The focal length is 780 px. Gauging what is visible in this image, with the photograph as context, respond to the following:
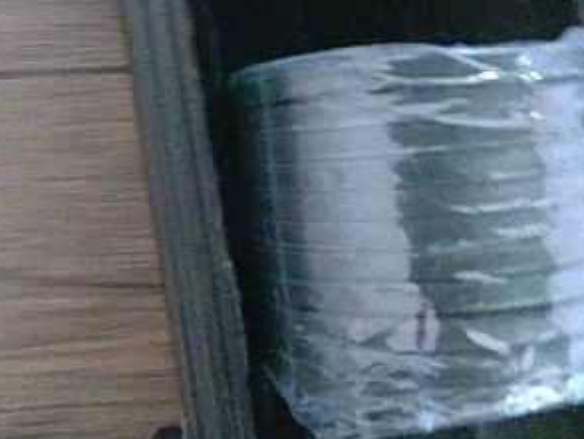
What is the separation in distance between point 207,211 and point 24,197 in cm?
2.9

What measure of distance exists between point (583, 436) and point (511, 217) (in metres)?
0.04

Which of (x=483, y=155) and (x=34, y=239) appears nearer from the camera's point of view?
(x=483, y=155)

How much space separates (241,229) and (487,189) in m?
0.03

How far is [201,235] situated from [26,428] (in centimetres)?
3.7

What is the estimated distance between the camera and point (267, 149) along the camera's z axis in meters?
0.08

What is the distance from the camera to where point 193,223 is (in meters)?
0.08

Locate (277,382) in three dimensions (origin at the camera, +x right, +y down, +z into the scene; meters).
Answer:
(-0.002, 0.017, 0.082)

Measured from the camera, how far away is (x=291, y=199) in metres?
0.08

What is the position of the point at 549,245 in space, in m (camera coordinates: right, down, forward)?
(0.025, 0.002, 0.076)

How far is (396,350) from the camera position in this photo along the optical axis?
7.4 cm

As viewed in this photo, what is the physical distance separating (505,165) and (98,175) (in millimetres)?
52

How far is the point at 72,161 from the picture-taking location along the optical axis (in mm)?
99

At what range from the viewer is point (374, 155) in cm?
7.4

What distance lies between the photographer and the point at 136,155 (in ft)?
0.33

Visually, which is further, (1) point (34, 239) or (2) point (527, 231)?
(1) point (34, 239)

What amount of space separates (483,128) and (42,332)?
0.196 ft

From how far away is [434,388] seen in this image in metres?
0.07

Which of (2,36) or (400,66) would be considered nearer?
(400,66)

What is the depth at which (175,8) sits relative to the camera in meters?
0.09

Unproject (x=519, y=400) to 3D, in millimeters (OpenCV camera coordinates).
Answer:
(21, 17, 75)
